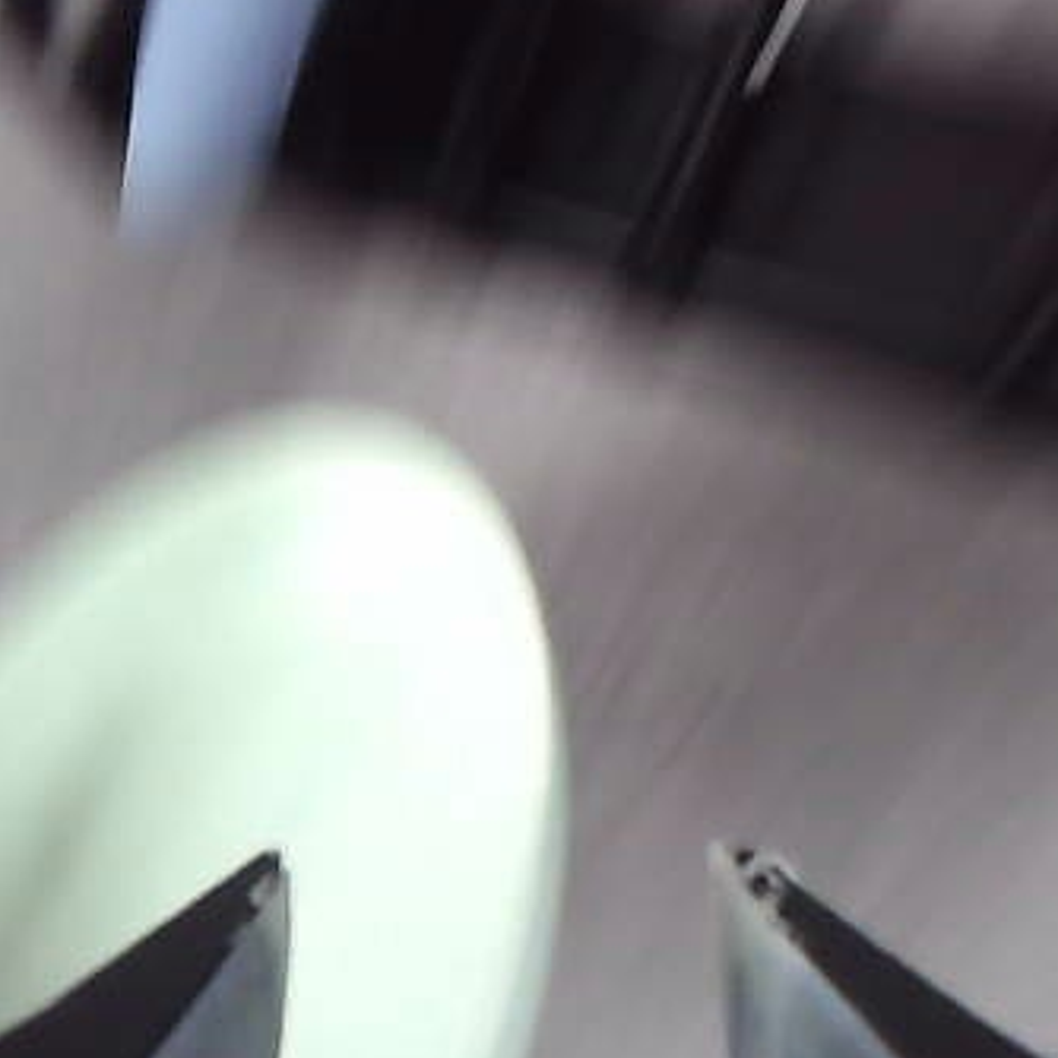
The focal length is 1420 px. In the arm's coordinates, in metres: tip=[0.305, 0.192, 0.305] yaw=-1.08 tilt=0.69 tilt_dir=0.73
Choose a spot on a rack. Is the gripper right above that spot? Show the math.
Rack: at (1008, 210)
Where the gripper would land: (710, 994)
Offset right in the image ~ 0.097 m
Offset up in the image ~ 0.227 m
Image right, in the arm's axes = (cos(yaw), sin(yaw)) = (cos(-1.08), sin(-1.08)) = (0.471, -0.882)
Image up, in the arm's axes = (-sin(yaw), cos(yaw)) = (0.882, 0.471)
Move = offset right * image right + offset up * image up = 0.097 * (0.471, -0.882) + 0.227 * (0.882, 0.471) = (0.246, 0.021) m
New position = tip + move = (0.305, 0.192) + (0.246, 0.021) = (0.551, 0.213) m
Distance to move = sqrt(0.246**2 + 0.021**2) = 0.247 m
Lined up (within 0.02 m)? 0.247 >= 0.02, so no
